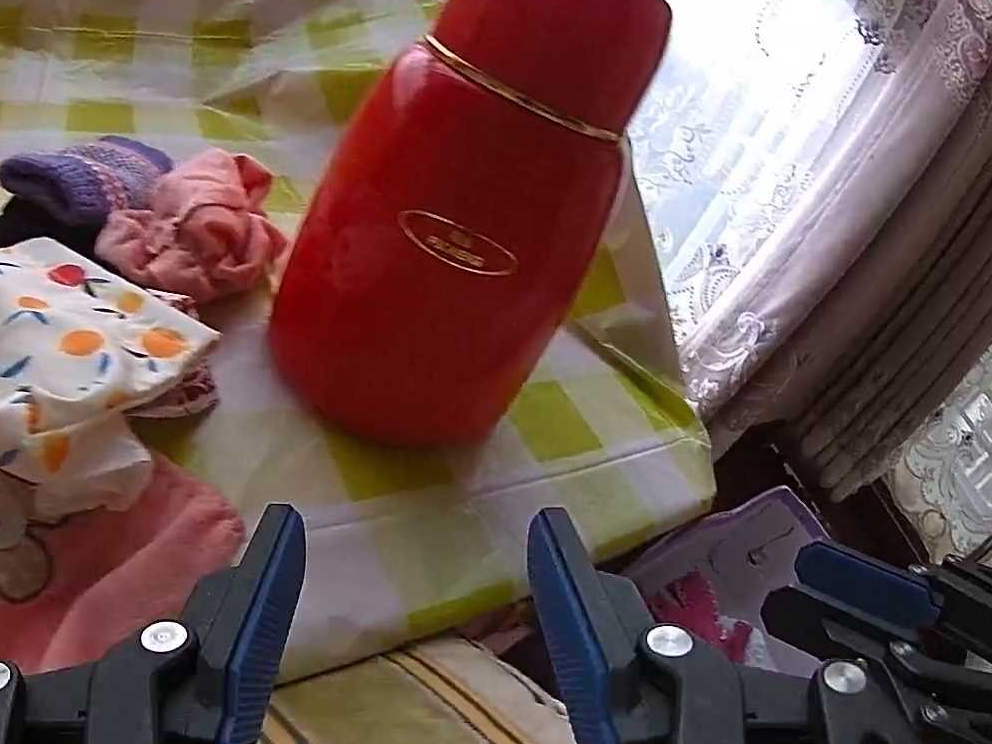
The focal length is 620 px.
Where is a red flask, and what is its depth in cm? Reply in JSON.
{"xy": [474, 188], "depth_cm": 21.6}
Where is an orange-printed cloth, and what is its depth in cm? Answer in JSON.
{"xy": [24, 348], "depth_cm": 18.8}
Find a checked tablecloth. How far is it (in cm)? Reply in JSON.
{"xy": [504, 468], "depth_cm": 31.3}
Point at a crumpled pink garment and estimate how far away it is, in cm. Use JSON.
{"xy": [194, 228], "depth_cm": 28.1}
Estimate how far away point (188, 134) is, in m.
0.447
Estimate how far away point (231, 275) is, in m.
0.296
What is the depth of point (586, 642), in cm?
7.8
